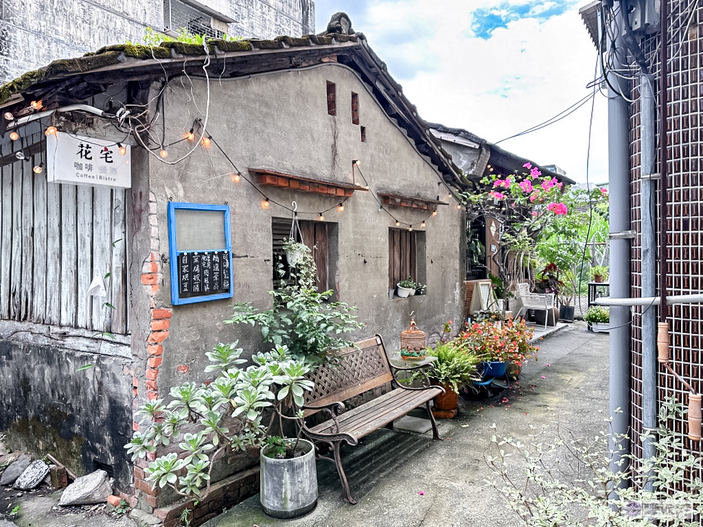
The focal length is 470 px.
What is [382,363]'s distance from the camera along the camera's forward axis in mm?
5789

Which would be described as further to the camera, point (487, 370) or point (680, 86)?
point (487, 370)

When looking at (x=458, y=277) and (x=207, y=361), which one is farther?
(x=458, y=277)

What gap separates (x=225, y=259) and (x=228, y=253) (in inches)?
2.6

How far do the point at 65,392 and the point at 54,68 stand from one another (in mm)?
3056

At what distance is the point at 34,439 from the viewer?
16.2ft

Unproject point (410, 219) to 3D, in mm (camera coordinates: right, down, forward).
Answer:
(932, -692, 7426)

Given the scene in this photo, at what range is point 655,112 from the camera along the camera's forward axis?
3.10m

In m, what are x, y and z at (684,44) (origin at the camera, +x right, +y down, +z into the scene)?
(2.15, -1.41, 3.02)

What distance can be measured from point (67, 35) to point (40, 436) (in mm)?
6280

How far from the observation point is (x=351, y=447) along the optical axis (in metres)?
5.27

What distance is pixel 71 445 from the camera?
14.8 ft

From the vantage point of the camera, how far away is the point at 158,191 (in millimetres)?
3852

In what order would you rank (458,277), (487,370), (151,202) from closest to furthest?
(151,202) → (487,370) → (458,277)

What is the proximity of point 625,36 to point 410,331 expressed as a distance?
14.8ft

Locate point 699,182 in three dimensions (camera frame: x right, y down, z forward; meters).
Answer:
(2.20, -0.51, 2.96)

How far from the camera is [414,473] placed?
15.1 feet

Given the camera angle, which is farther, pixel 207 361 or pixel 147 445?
pixel 207 361

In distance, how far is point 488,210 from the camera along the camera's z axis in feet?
31.6

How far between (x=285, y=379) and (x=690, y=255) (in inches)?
116

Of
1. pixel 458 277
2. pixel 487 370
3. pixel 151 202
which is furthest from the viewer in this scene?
pixel 458 277

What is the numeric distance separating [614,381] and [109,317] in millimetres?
4153

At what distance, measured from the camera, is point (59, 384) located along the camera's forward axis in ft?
15.1
